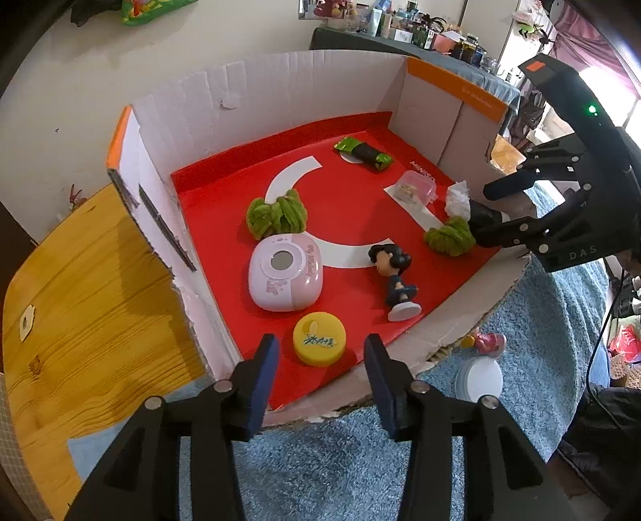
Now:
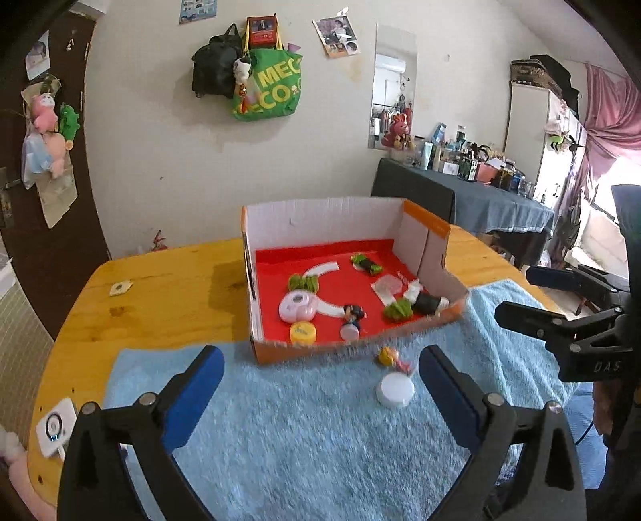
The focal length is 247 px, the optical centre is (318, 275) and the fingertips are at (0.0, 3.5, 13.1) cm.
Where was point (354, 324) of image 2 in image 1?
[403, 285]
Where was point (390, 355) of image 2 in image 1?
[472, 335]
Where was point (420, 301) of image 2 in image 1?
[471, 216]
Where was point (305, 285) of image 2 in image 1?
[283, 220]
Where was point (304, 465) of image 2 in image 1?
out of view
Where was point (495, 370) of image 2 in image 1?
[562, 313]
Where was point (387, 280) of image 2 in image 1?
[409, 179]
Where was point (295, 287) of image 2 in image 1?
[266, 230]
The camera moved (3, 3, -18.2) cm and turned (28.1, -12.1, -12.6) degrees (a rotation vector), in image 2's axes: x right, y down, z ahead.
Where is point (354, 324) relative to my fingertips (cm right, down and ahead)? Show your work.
In image 1: (403, 285)
Lens distortion: small
Without the rotation = (403, 285) rotated by (-28.1, 12.1, 12.6) degrees = (470, 463)
Parallax in y = 463 - 324 = 139 px
Pixels from centre = 463 - 275 = 188 px
Depth = (focal length × move down - pixels from centre × move ahead) / parallax = (247 × 3 - 188 × (-18.2)) / 139 = (741 - (-3421.6)) / 139 = 4162.6 / 139 = 29.9 cm
Right of the camera = (x - centre x) × depth / focal length = (354 - 318) × 29.9 / 247 = 4.4 cm
Down from the camera = (y - centre y) × depth / focal length = (324 - 275) × 29.9 / 247 = 5.9 cm
Offset = (right, down, depth) - fingertips = (4.4, 5.9, 29.9) - (0.0, 3.5, 13.1) = (4.4, 2.4, 16.8) cm
Between the fingers? no
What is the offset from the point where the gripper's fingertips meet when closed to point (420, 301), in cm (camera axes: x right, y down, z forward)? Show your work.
In image 1: (471, 216)
Lens distortion: too large to triangulate
Estimated depth ≈ 32.4 cm
Right of the camera ≈ 14.2 cm
Down from the camera ≈ 3.6 cm
Offset = (right, down, depth) - fingertips = (14.2, 3.6, 32.4) - (0.0, 3.5, 13.1) = (14.2, 0.1, 19.3) cm
Between the fingers? no
